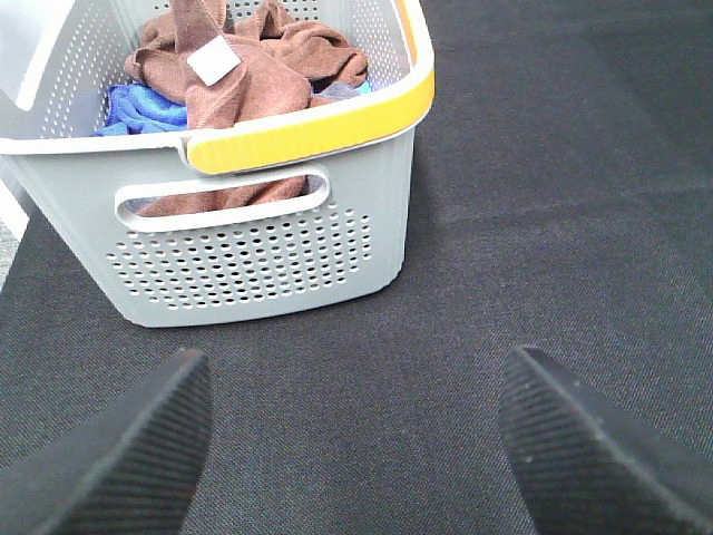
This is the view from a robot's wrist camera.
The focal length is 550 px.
- how to center the jaws on the blue cloth located at (139, 108)? left or right, up or down, how much
- 0.180 m to the left / 0.011 m up
- How should I move, left or right, to get my gripper in line with the grey basket located at (257, 262)?
- left
- find the forward offset of the blue cloth located at (139, 108) from the fingertips along the approach axis
- 0.390 m
- Work out how far the grey basket located at (257, 262) is from the camera's viewpoint.
- 0.369 m
